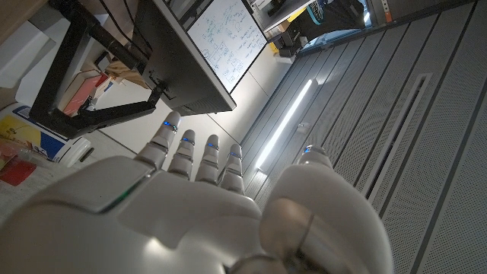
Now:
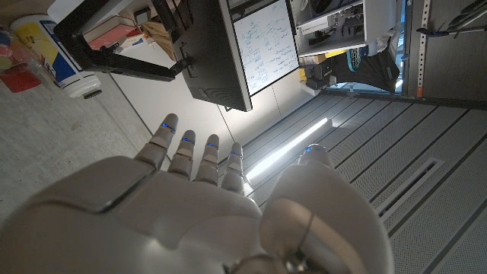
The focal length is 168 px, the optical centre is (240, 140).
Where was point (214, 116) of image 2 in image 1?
[206, 124]
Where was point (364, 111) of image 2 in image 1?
[343, 57]
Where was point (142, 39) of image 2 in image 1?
[111, 82]
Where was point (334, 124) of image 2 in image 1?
[319, 82]
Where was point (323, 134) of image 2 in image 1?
[313, 96]
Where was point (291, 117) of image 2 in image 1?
[277, 93]
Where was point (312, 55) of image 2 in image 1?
[276, 26]
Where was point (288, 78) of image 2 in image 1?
[261, 57]
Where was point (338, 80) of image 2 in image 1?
[308, 38]
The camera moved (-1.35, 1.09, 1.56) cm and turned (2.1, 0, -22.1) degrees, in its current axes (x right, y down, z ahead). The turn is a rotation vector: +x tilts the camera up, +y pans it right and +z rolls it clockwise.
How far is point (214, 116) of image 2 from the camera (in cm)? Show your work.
Same point in image 1: (206, 124)
Lens distortion: small
With the camera's turn undone = (206, 124) rotated by (-2.1, 0, 22.1) degrees = (213, 118)
Shift in y = 118 - 116 = 2 px, too small to triangulate
Depth: about 226.4 cm
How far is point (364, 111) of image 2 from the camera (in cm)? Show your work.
Same point in image 1: (343, 57)
Lens distortion: small, but non-square pixels can throw off triangulation
Depth: about 204.7 cm
